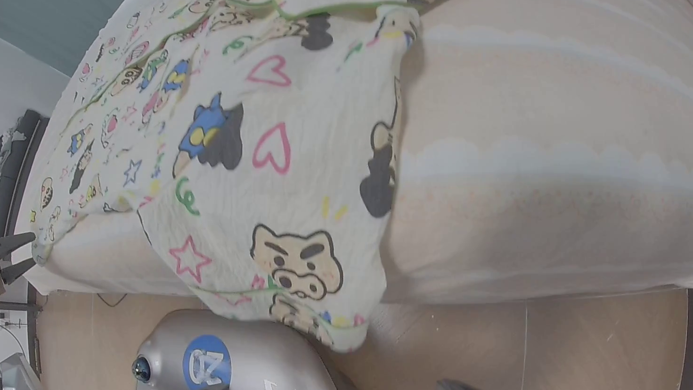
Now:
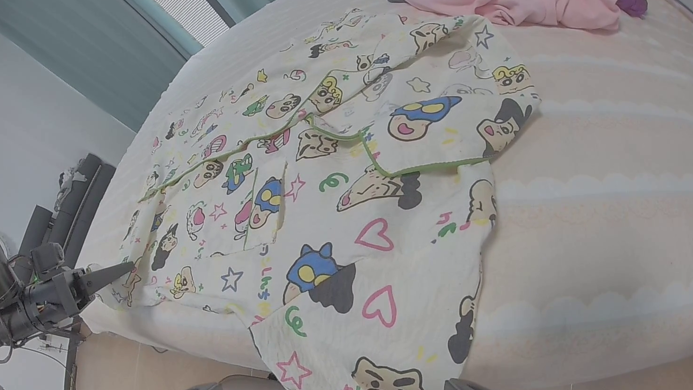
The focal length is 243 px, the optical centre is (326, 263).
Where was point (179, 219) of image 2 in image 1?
[96, 133]
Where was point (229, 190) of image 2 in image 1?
[142, 88]
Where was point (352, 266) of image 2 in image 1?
[239, 107]
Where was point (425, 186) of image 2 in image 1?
[337, 28]
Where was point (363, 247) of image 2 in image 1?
[253, 83]
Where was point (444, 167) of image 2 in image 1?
[360, 9]
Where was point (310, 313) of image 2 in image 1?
[199, 181]
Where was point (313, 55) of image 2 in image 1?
out of view
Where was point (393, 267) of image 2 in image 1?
[287, 101]
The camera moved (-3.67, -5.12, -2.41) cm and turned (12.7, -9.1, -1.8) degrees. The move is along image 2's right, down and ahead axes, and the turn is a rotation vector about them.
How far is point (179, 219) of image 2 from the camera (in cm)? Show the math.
Match in image 1: (96, 133)
Lens distortion: too large to triangulate
Depth ≈ 29.2 cm
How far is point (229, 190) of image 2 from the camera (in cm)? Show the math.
Match in image 1: (142, 88)
Lens distortion: too large to triangulate
Depth ≈ 25.6 cm
